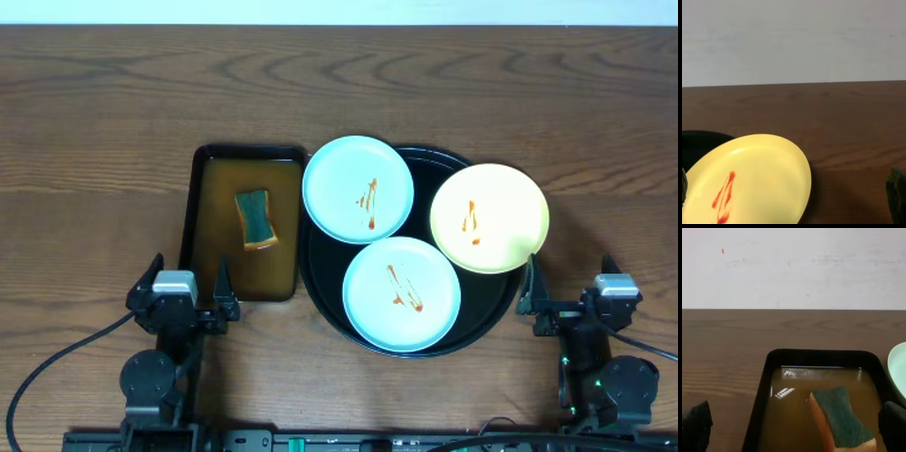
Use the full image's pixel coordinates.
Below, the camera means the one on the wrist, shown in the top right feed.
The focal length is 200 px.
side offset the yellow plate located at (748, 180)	left: 5 cm
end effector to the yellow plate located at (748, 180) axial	15 cm
